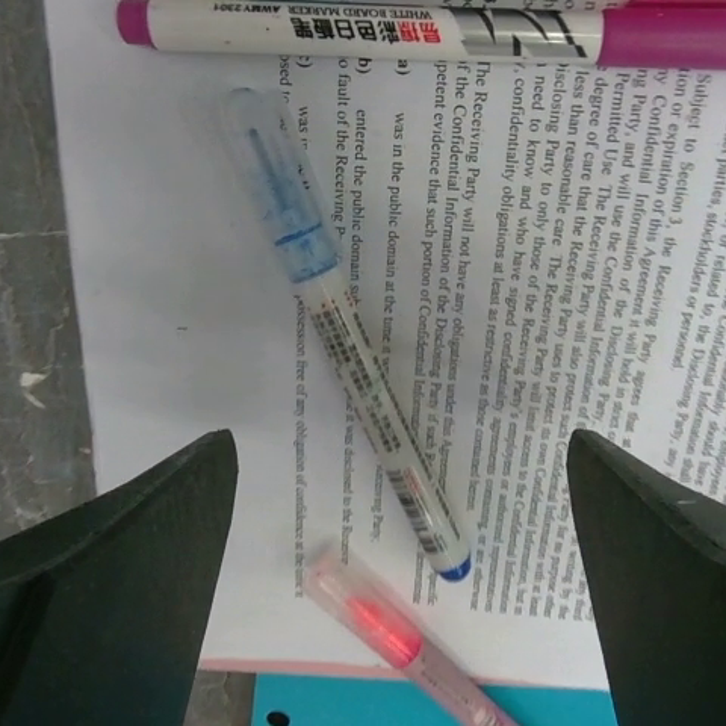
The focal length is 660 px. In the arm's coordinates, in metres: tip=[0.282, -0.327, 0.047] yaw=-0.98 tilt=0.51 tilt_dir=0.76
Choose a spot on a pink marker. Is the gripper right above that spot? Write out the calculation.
Pink marker: at (651, 34)
Going straight down, the gripper lands at: (407, 413)
Error right in the image ≈ 0.049 m
Error up in the image ≈ 0.086 m
Image right, in the arm's axes = (cos(yaw), sin(yaw)) = (cos(-0.98), sin(-0.98)) = (0.557, -0.830)
Image up, in the arm's axes = (-sin(yaw), cos(yaw)) = (0.830, 0.557)
Move = error right × image right + error up × image up = 0.049 × (0.557, -0.830) + 0.086 × (0.830, 0.557) = (0.099, 0.007) m
Target = tip + move = (0.282, -0.327) + (0.099, 0.007) = (0.381, -0.320) m
Distance to move = √(0.099² + 0.007²) = 0.099 m
Lined up (within 0.02 m)? 0.099 ≥ 0.02, so no
